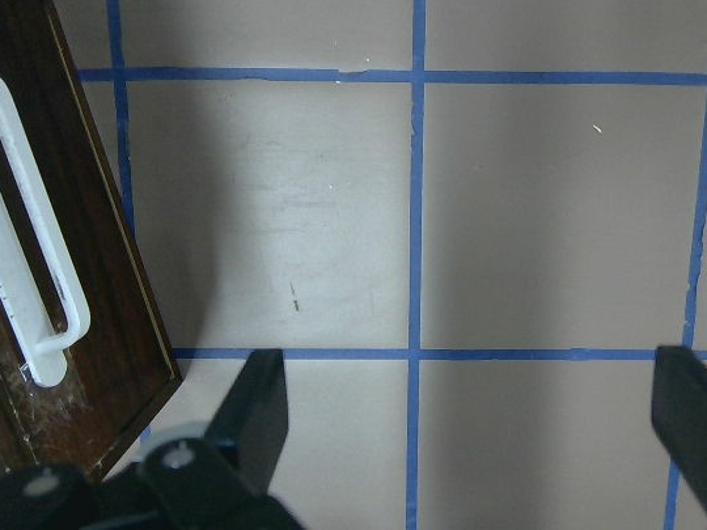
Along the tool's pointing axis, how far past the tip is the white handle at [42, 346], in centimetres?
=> 17.1 cm.
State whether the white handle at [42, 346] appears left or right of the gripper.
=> Left.
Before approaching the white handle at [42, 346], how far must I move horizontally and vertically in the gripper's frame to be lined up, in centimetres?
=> 23.2 cm to the left and 7.4 cm down.
